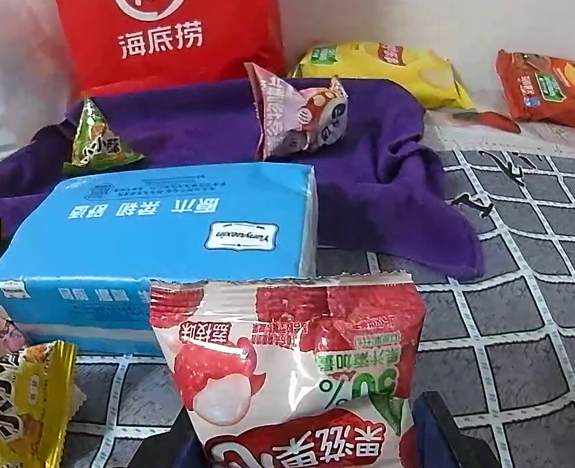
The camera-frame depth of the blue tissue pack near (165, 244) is 16cm.
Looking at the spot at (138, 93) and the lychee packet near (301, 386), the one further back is the spot at (138, 93).
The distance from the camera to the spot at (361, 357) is 8cm.
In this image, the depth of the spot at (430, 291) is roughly 21cm.
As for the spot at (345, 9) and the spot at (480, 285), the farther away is the spot at (345, 9).
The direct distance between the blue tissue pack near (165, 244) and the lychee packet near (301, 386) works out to 10cm.
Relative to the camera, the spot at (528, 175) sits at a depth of 29cm.
